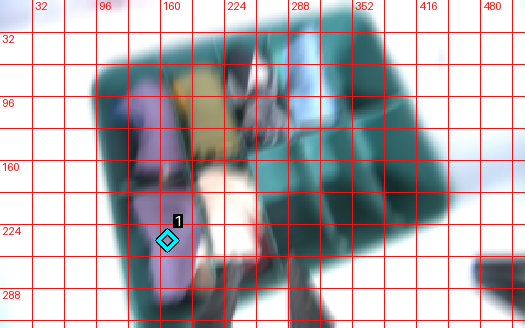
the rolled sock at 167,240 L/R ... left
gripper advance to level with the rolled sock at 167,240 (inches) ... 2.0
